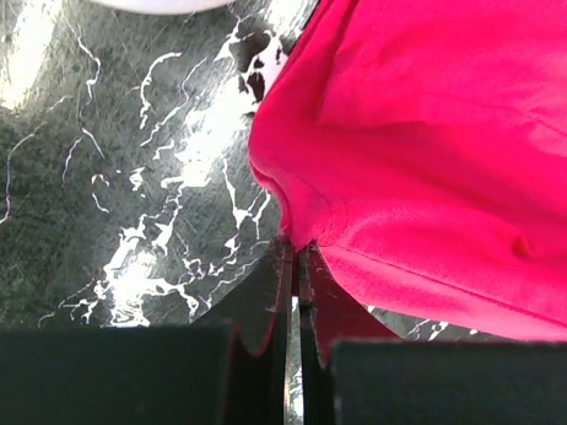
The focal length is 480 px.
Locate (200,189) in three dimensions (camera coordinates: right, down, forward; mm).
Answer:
(-42, -12, 246)

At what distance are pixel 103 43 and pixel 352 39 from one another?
0.342 feet

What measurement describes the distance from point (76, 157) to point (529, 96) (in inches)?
8.59

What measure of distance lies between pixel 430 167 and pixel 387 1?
0.278 feet

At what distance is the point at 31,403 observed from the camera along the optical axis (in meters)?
0.032

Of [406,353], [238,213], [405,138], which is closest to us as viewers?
[406,353]

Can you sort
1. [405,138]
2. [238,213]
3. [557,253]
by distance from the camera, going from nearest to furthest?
[405,138] → [238,213] → [557,253]

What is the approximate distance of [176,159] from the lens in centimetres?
23.4

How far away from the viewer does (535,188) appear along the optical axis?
0.870 feet

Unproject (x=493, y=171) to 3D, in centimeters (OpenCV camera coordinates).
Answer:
(11.3, -2.2, 25.1)

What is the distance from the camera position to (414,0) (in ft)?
0.648

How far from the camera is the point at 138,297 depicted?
0.287 metres

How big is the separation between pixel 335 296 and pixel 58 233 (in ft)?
0.650

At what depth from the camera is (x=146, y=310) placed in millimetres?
294

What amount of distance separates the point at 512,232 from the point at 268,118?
155mm

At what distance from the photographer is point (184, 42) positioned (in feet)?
0.657

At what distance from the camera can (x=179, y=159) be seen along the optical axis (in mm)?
234

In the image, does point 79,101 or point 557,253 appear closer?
point 79,101

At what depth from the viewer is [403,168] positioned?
0.234 metres

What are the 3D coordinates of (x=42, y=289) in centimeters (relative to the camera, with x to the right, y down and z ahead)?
(-13.4, 4.2, 27.2)

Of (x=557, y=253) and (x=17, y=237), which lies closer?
(x=17, y=237)

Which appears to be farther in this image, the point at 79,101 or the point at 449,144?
the point at 449,144

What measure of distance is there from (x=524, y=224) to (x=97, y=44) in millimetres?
241
